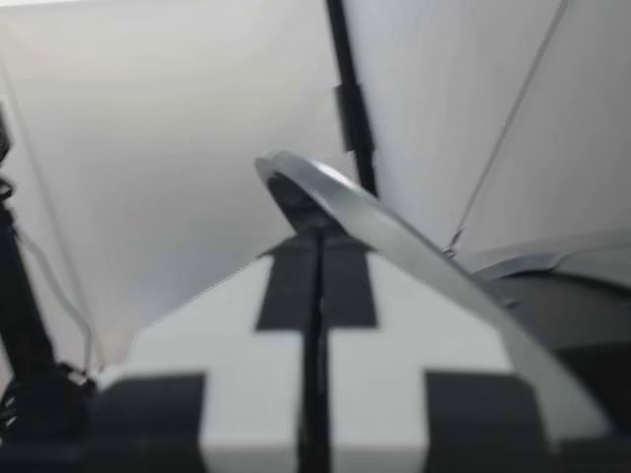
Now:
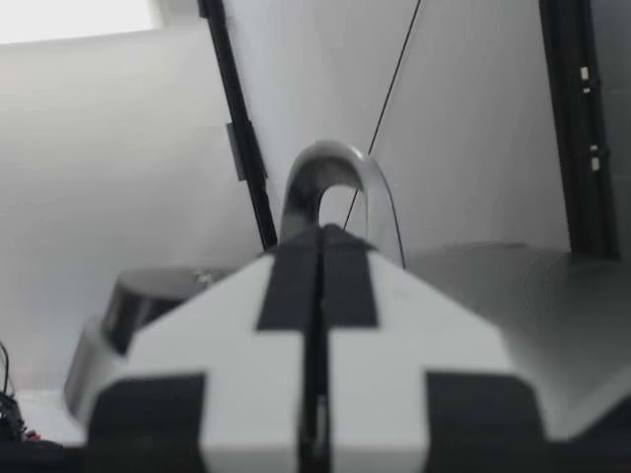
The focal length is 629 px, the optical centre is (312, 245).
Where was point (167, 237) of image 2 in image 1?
[262, 212]
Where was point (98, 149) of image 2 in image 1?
[193, 113]
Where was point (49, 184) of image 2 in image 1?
[143, 150]
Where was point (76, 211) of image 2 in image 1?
[169, 180]
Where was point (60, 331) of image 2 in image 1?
[149, 306]
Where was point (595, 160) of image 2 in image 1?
out of view
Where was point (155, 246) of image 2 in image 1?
[249, 221]
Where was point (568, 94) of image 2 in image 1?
out of view
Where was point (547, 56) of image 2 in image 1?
out of view
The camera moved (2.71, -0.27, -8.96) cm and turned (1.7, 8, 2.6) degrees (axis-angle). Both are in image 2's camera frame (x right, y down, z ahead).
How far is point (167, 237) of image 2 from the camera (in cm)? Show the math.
Same point in image 1: (262, 212)
Lens distortion: small
Without the rotation = (262, 212) rotated by (-1.7, -8, -2.6) degrees = (171, 235)
Disparity in x = 171 - 167 = 4 px, too small to triangulate
Depth ≈ 93.5 cm
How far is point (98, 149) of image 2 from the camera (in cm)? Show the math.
Same point in image 1: (193, 113)
Lens distortion: small
Without the rotation = (193, 113) rotated by (-1.7, -8, -2.6) degrees = (94, 136)
Disparity in y = 136 - 149 = -13 px
Pixels from centre = 136 - 245 = -109 px
Depth = (focal length · move down - pixels from centre · move ahead) / disparity = (629 · (-0.27) - (-109) · (-8.96)) / (-13) = (-169.83 - 976.64) / (-13) = -1146.47 / (-13) = 88.2 cm
